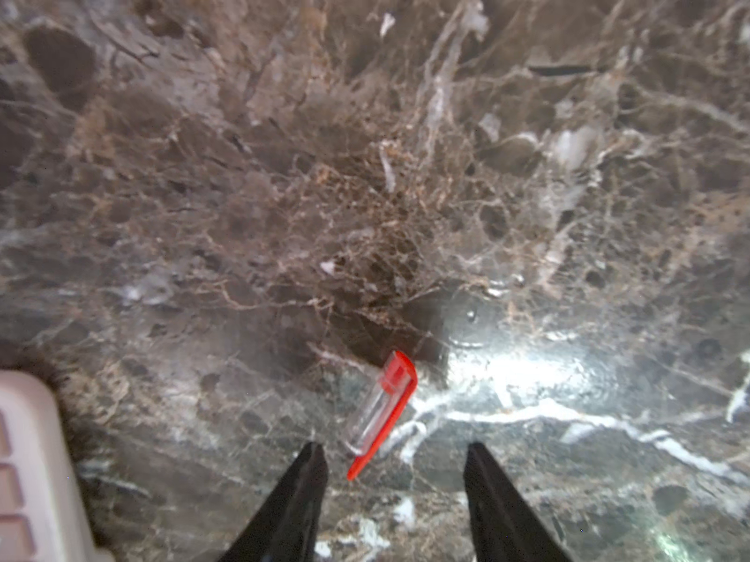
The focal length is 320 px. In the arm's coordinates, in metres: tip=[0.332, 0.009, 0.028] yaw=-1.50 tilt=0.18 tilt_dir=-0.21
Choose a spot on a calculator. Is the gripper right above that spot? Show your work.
Calculator: pixel (43, 510)
Spot straight below the gripper: (387, 426)
Error right in the image ≈ -0.109 m
Error up in the image ≈ -0.017 m
Image right, in the arm's axes = (cos(yaw), sin(yaw)) = (cos(-1.50), sin(-1.50)) = (0.071, -0.997)
Image up, in the arm's axes = (-sin(yaw), cos(yaw)) = (0.997, 0.071)
Move = error right × image right + error up × image up = -0.109 × (0.071, -0.997) + (-0.017) × (0.997, 0.071) = (-0.025, 0.107) m
Goal = tip + move = (0.332, 0.009) + (-0.025, 0.107) = (0.307, 0.116) m
Distance to move = √((-0.025)² + 0.107²) = 0.110 m
Lined up (within 0.02 m)? 0.110 ≥ 0.02, so no
